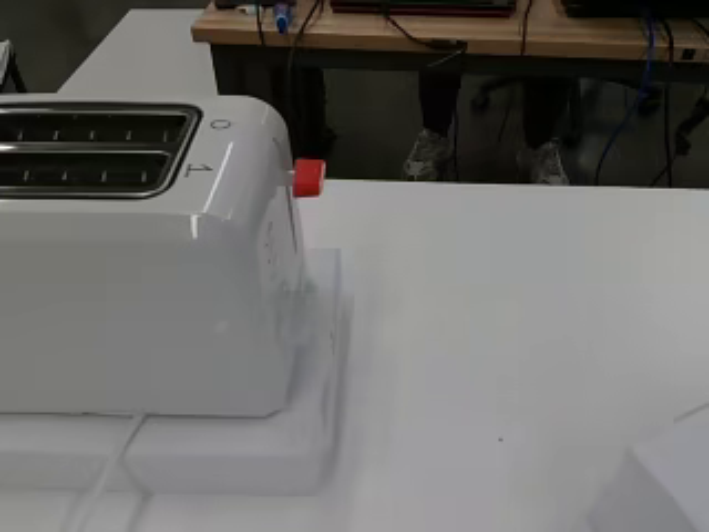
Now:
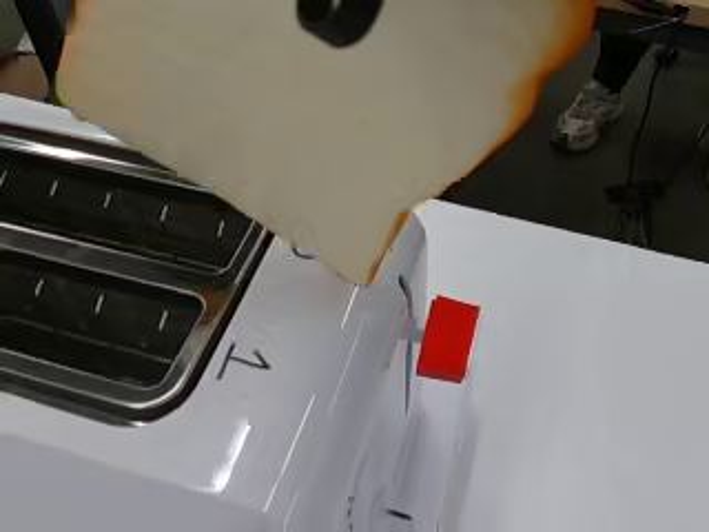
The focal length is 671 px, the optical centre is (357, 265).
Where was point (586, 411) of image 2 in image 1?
[425, 279]
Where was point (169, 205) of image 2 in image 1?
[132, 130]
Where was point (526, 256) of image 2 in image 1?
[371, 200]
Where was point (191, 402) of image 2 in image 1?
[175, 187]
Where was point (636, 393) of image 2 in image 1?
[456, 263]
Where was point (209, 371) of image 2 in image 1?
[179, 176]
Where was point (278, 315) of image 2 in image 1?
[211, 151]
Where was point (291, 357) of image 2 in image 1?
[222, 165]
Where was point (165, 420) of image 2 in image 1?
[163, 195]
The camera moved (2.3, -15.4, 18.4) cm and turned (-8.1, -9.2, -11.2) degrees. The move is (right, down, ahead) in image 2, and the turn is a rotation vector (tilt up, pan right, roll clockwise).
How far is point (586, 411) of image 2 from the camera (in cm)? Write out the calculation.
Match in image 1: (425, 279)
Lens distortion: small
Without the rotation = (425, 279) rotated by (8.1, 9.2, 11.2) degrees = (542, 207)
Disparity in y = 207 − 411 = -204 px
Pixels from centre = 207 − 265 = -58 px
Depth = (focal length × move down − pixels from centre × move ahead) ÷ disparity = (671 × (-15.4) − (-58) × 18.4) ÷ (-204) = (-10333.4 − (-1067.2)) ÷ (-204) = -9266.2 ÷ (-204) = 45.4 cm
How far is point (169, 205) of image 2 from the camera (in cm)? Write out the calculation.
Match in image 1: (132, 130)
Lens distortion: small
Without the rotation = (132, 130) rotated by (8.1, 9.2, 11.2) degrees = (279, 3)
Disparity in y = 3 − 205 = -202 px
Pixels from centre = 3 − 265 = -262 px
Depth = (focal length × move down − pixels from centre × move ahead) ÷ disparity = (671 × (-15.4) − (-262) × 18.4) ÷ (-202) = (-10333.4 − (-4820.8)) ÷ (-202) = -5512.6 ÷ (-202) = 27.3 cm
